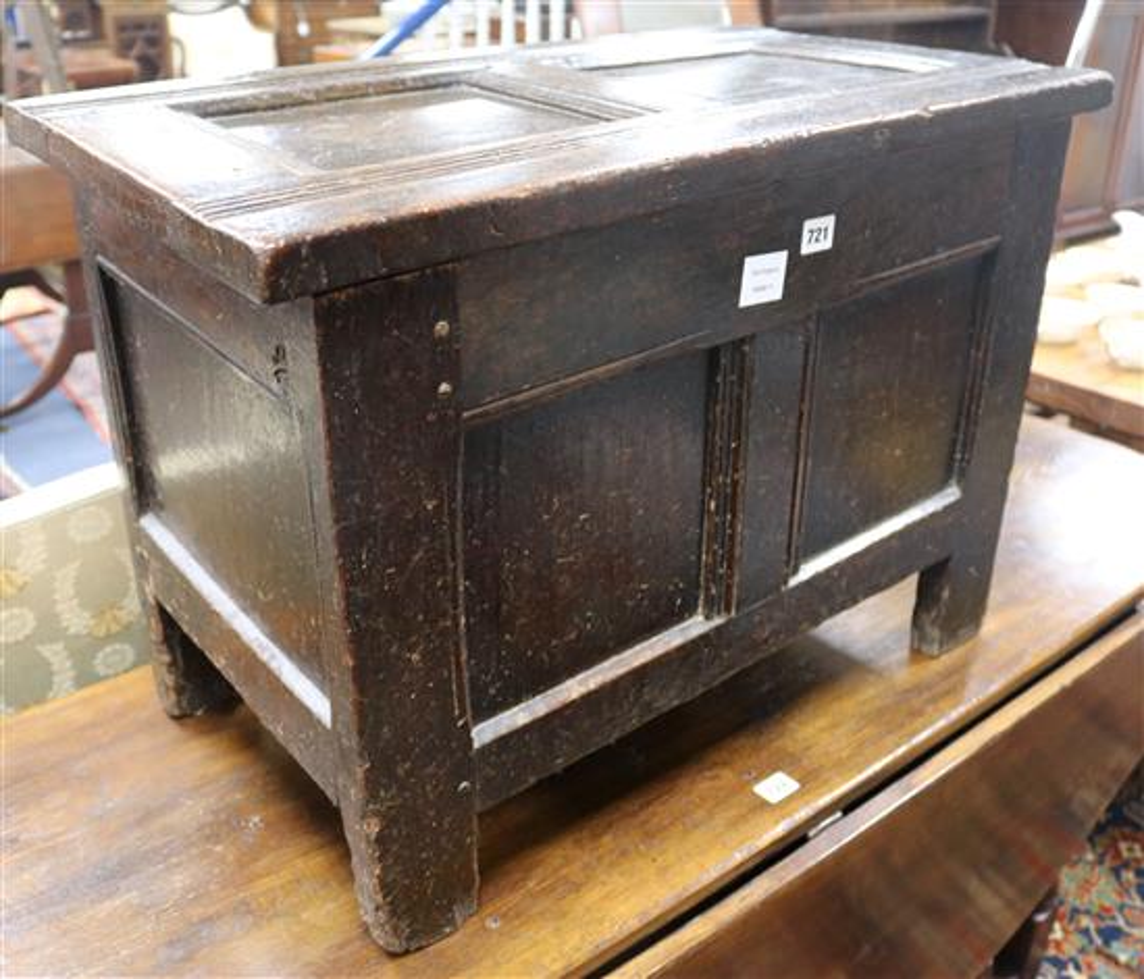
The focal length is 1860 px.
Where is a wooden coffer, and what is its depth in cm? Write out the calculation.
Location: (548, 389)
Endpoints: (140, 522), (1047, 223)
Size in the image = √((1047 - 140)² + (522 - 223)²) = 955 px
Physical size ≈ 71.4 cm
Distance from the camera = focal length · physical size / size in the image = 1860 · 71.4 / 955 = 139.1 cm
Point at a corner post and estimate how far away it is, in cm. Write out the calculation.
Location: (394, 599)
Endpoints: (381, 281), (412, 948)
Size in the image = √((412 - 381)² + (948 - 281)²) = 668 px
Physical size ≈ 45.6 cm
Distance from the camera = focal length · physical size / size in the image = 1860 · 45.6 / 668 = 127.0 cm
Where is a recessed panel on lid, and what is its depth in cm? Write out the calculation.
Location: (396, 127)
Endpoints: (217, 123), (587, 119)
Size in the image = √((587 - 217)² + (123 - 119)²) = 370 px
Physical size ≈ 28.6 cm
Distance from the camera = focal length · physical size / size in the image = 1860 · 28.6 / 370 = 143.8 cm
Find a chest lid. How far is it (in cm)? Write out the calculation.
Location: (506, 146)
Endpoints: (15, 138), (1105, 80)
Size in the image = √((1105 - 15)² + (138 - 80)²) = 1092 px
Physical size ≈ 79.4 cm
Distance from the camera = focal length · physical size / size in the image = 1860 · 79.4 / 1092 = 135.2 cm
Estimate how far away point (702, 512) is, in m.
1.485
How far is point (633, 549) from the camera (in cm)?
144.8
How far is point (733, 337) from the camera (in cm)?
140.7
